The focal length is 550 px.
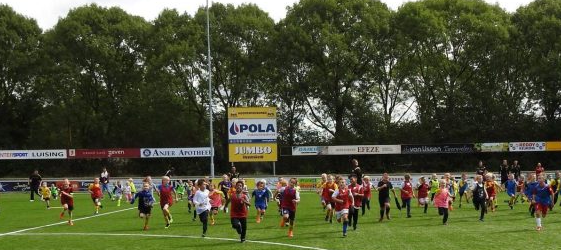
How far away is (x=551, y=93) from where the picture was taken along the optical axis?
181 ft

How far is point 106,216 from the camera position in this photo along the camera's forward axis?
86.5ft

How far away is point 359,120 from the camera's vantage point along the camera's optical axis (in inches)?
2324

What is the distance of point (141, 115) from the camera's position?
6254cm

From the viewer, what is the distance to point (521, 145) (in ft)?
172

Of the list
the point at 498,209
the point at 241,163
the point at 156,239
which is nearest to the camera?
the point at 156,239

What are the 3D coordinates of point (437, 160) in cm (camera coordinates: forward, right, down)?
(5451, 1587, 358)

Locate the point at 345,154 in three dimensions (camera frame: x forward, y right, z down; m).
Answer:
(53.49, 6.42, 2.91)

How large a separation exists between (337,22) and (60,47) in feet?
100

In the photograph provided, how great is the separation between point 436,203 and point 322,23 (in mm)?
39651

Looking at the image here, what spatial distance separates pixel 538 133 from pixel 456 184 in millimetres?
29091

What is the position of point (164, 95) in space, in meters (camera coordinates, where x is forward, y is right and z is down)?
(61.03, -12.81, -3.25)

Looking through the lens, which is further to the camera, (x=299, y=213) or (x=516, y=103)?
(x=516, y=103)

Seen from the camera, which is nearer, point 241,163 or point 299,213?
point 299,213

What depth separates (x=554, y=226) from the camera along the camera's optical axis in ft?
61.5

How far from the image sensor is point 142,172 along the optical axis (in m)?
59.1

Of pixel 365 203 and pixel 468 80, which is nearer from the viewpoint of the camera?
pixel 365 203

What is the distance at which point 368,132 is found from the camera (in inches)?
2317

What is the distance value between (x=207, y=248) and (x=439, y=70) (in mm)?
49765

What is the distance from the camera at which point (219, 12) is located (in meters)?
62.7

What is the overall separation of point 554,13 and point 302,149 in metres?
29.8

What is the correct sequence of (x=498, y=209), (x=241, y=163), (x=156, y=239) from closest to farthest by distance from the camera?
1. (x=156, y=239)
2. (x=498, y=209)
3. (x=241, y=163)

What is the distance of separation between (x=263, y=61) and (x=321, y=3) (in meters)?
8.98
